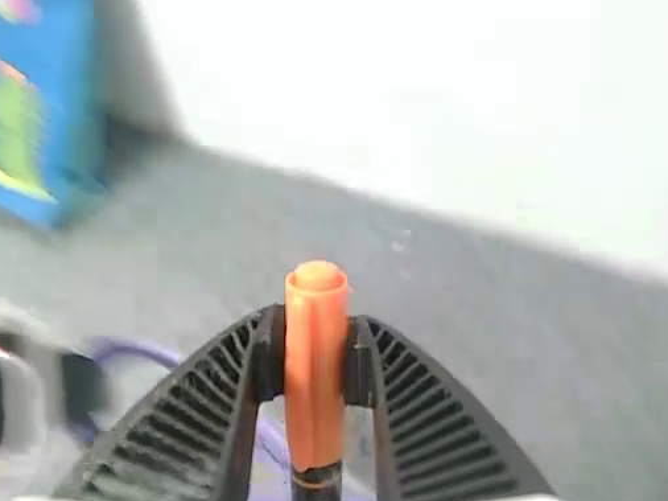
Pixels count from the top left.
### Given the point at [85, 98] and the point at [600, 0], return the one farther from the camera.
point at [85, 98]

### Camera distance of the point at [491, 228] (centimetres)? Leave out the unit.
54.4

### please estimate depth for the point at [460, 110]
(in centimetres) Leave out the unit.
49.3

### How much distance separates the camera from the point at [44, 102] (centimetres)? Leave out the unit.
61.7

